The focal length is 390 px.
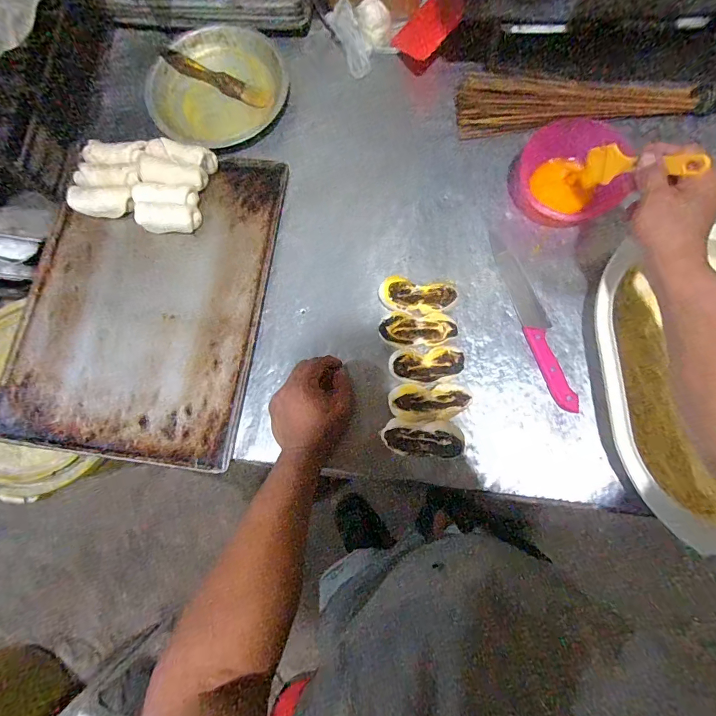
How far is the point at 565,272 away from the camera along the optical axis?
0.53 m

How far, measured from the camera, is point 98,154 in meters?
0.56

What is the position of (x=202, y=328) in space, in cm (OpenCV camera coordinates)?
(-21.4, -4.1, 53.4)

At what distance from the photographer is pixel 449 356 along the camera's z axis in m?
0.49

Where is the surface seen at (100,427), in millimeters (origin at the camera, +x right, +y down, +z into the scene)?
(-339, 91, 510)

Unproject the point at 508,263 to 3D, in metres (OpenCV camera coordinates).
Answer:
(0.213, -0.133, 0.546)

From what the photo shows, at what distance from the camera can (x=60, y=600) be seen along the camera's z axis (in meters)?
1.35

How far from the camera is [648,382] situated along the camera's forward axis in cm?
46.5

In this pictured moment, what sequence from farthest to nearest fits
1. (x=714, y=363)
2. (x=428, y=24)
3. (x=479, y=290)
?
(x=428, y=24), (x=479, y=290), (x=714, y=363)

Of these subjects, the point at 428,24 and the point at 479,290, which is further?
the point at 428,24

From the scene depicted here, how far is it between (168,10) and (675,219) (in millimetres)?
748

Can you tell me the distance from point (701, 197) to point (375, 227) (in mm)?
360

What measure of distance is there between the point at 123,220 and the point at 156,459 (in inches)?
13.84

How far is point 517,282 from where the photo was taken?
0.54m

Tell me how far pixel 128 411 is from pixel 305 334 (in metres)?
0.26

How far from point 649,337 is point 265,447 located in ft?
1.64

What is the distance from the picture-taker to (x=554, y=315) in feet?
1.72

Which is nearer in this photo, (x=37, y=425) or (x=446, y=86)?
(x=37, y=425)

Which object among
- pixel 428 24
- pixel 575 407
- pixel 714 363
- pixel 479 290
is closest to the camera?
pixel 714 363

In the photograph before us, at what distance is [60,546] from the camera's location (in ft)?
4.58

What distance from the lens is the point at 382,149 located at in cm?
58.7

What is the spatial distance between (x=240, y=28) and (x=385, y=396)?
621 mm
